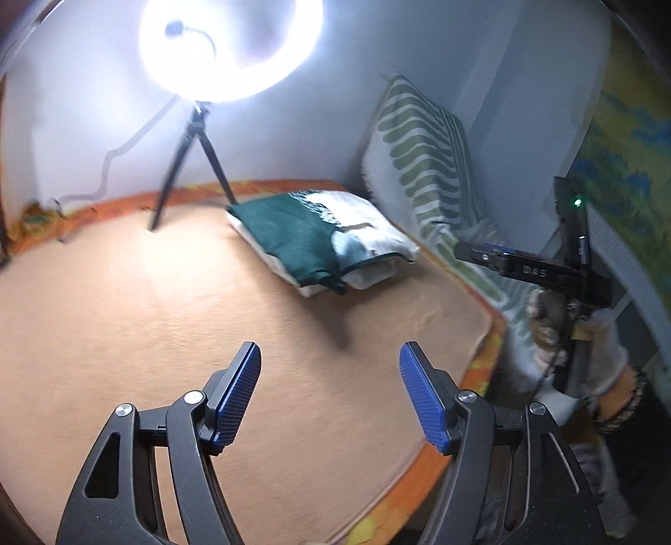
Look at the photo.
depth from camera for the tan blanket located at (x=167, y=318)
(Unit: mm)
About 239 millimetres.
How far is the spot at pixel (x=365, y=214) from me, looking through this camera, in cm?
About 47 centimetres.
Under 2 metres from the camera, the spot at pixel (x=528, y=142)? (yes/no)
Yes.
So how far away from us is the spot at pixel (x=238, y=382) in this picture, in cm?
About 9 centimetres.
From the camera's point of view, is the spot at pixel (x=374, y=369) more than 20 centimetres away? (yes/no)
Yes.
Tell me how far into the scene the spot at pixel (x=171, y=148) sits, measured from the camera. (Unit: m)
About 0.37 metres.
